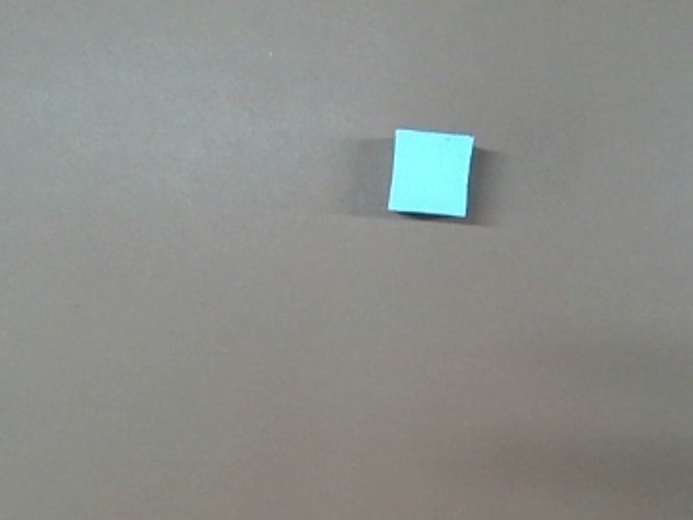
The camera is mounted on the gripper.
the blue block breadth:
2.2 inches
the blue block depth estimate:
21.9 inches
